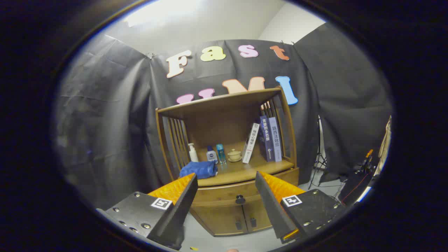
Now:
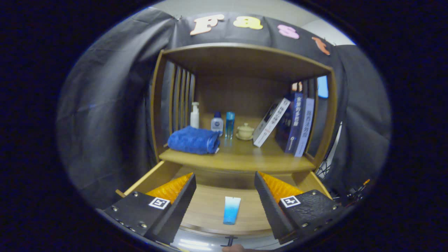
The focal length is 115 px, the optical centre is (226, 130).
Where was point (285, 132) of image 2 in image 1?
[263, 147]
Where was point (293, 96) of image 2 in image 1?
[259, 119]
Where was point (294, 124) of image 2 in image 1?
[267, 139]
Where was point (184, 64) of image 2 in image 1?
[174, 115]
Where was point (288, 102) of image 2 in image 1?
[258, 124]
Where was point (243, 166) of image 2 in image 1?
[237, 178]
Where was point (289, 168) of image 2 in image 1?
[275, 170]
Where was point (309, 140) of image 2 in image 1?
[283, 147]
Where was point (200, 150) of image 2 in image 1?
[204, 175]
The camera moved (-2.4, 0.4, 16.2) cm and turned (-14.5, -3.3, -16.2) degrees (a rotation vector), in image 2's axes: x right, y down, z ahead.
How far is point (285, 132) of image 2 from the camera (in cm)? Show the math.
Same point in image 1: (263, 147)
Lens distortion: too large to triangulate
Estimated depth ~ 43.6 cm
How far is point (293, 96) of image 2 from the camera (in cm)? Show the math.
Same point in image 1: (259, 119)
Lens distortion: too large to triangulate
Estimated depth ~ 36.6 cm
